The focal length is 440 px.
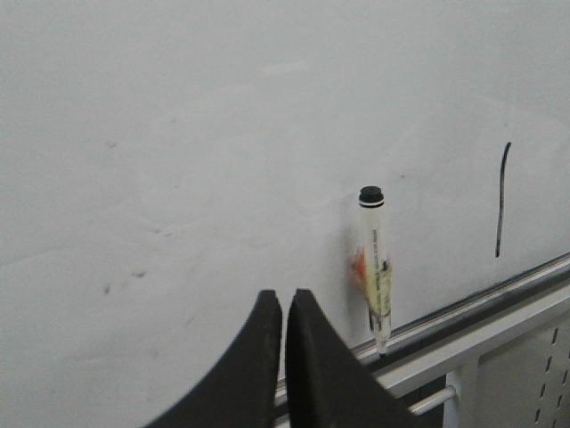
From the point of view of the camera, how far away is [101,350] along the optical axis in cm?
23.3

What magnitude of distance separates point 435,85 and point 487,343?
0.781 ft

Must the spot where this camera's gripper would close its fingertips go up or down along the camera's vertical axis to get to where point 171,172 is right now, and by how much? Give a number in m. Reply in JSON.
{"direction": "up", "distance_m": 0.045}

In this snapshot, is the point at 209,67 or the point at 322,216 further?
the point at 322,216

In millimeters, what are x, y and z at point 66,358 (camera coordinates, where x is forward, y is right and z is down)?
(227, -112, 83)

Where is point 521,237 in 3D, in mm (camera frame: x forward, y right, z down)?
(353, 188, 33)

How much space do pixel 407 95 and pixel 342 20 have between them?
0.062 m

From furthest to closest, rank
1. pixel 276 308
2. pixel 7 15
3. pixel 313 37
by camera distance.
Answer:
pixel 313 37 > pixel 7 15 > pixel 276 308

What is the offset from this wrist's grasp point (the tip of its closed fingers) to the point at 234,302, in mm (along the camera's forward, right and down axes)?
(144, -30, 30)

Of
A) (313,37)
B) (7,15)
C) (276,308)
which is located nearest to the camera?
(276,308)

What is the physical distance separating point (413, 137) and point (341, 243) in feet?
0.263

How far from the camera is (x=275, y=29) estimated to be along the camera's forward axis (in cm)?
22.4

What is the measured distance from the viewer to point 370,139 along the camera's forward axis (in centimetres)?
26.4

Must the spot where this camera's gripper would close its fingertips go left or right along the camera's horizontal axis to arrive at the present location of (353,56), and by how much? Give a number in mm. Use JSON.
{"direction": "right", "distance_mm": 38}

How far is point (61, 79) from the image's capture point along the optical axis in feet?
0.628

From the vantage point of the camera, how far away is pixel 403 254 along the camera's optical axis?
11.89 inches

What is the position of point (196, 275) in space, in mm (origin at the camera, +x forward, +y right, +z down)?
(247, -50, 45)

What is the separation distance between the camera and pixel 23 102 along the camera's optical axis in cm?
18.8

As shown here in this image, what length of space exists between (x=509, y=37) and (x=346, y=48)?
0.118 m

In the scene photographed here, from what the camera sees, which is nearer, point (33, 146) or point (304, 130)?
point (33, 146)

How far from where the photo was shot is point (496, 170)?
0.315 meters

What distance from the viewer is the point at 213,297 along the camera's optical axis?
255mm

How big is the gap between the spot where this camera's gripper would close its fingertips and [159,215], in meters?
0.132

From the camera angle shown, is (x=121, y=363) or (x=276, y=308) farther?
(x=121, y=363)

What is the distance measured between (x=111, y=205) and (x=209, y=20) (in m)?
0.101

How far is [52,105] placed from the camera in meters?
0.193
